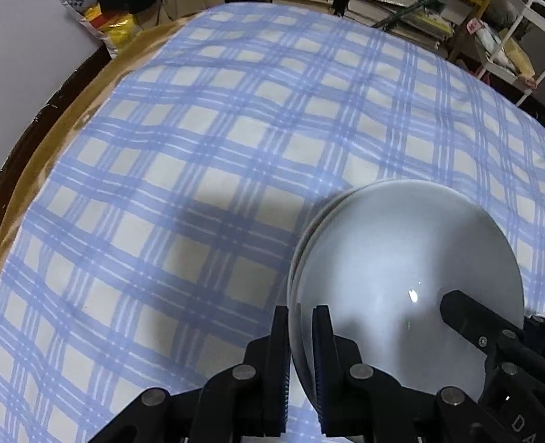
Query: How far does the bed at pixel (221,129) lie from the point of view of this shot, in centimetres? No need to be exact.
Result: Its depth is about 24 cm.
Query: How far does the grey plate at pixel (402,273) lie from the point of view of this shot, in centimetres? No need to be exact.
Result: Its depth is about 14 cm.
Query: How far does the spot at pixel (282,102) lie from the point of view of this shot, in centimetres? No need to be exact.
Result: Its depth is about 26 cm.
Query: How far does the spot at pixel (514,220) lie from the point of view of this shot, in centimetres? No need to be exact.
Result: Its depth is about 23 cm.
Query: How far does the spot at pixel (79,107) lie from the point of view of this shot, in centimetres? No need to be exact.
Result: Its depth is about 35 cm.
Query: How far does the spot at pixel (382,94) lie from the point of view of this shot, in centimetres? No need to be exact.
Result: Its depth is about 28 cm.
